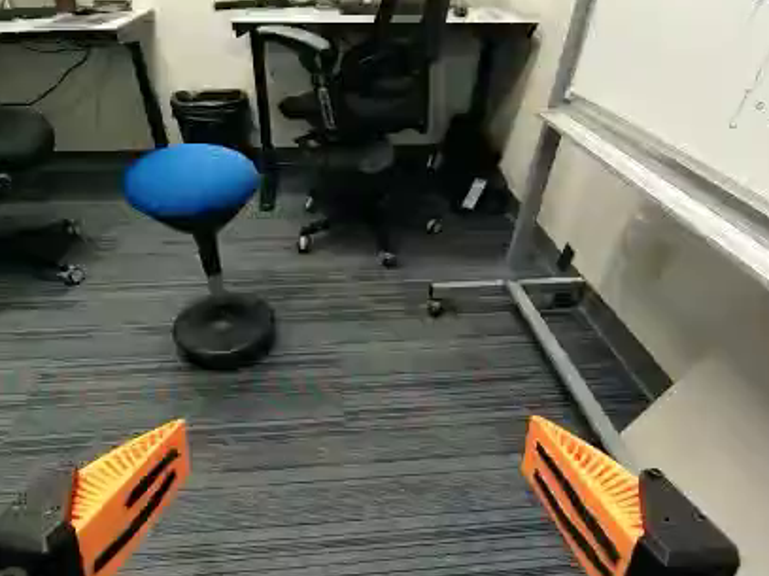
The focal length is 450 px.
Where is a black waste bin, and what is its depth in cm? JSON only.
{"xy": [214, 119], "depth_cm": 222.9}
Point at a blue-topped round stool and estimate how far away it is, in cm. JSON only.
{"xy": [189, 182], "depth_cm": 104.4}
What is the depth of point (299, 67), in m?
2.263
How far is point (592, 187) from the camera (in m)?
1.539
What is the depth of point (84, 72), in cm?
225.3
